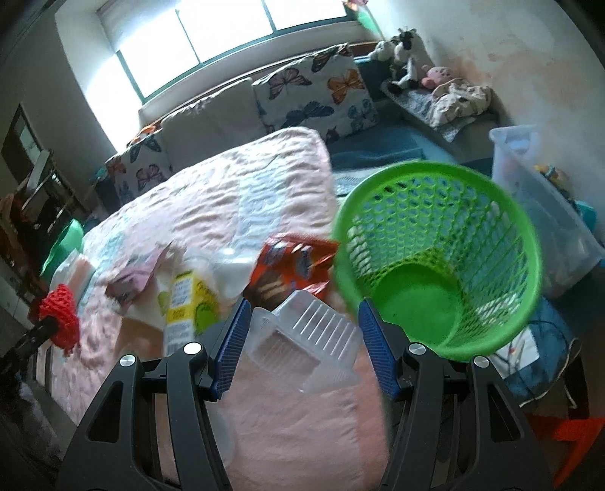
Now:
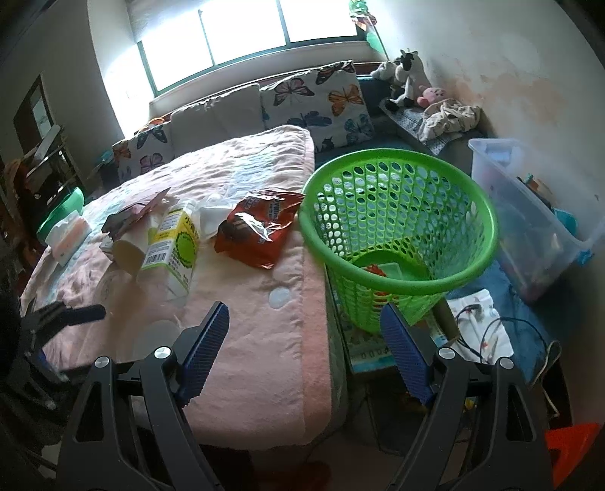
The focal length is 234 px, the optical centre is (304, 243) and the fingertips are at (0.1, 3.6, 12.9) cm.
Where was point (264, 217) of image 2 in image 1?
[293, 275]
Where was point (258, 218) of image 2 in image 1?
[286, 278]
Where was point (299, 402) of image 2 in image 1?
[360, 478]
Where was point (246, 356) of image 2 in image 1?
[302, 442]
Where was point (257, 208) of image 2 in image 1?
[283, 264]
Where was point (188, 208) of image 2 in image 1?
[199, 264]
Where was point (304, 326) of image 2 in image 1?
[359, 410]
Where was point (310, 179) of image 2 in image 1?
[339, 213]
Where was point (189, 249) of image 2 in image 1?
[210, 319]
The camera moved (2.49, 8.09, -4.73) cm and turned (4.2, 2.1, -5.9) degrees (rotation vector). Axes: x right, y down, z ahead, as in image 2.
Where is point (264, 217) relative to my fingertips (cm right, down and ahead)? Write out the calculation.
Match in image 1: (293, 275)
Lens distortion: small
Corrected for the turn = (293, 275) rotated by (-4.2, -2.1, 5.9) degrees = (280, 291)
Parallax in y = 291 - 217 = 74 px
Pixels from centre = 291 - 243 = 48 px
Depth = (focal length * move down - pixels from centre * move ahead) / parallax = (234 * 8.09 - 48 * (-4.73)) / 74 = (1893.06 - (-227.04)) / 74 = 2120.1 / 74 = 28.6 cm
Right of the camera = (x - centre x) * depth / focal length = (264 - 304) * 28.6 / 234 = -4.9 cm
Down from the camera = (y - centre y) * depth / focal length = (217 - 243) * 28.6 / 234 = -3.2 cm
From the fingertips = (right, down, depth) - fingertips = (-4.9, -3.2, 28.6) - (0.1, 3.6, 12.9) = (-5.0, -6.8, 15.7) cm
Would the fingertips close on that exact spot? no
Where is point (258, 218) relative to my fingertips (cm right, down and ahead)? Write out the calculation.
Match in image 1: (286, 278)
Lens distortion: small
Corrected for the turn = (286, 278) rotated by (-4.2, -2.1, 5.9) degrees = (273, 293)
Parallax in y = 293 - 218 = 75 px
Pixels from centre = 293 - 243 = 50 px
Depth = (focal length * move down - pixels from centre * move ahead) / parallax = (234 * 8.09 - 50 * (-4.73)) / 75 = (1893.06 - (-236.5)) / 75 = 2129.56 / 75 = 28.4 cm
Right of the camera = (x - centre x) * depth / focal length = (258 - 304) * 28.4 / 234 = -5.6 cm
Down from the camera = (y - centre y) * depth / focal length = (218 - 243) * 28.4 / 234 = -3.0 cm
From the fingertips = (right, down, depth) - fingertips = (-5.6, -3.0, 28.4) - (0.1, 3.6, 12.9) = (-5.7, -6.6, 15.5) cm
Would the fingertips close on that exact spot? no
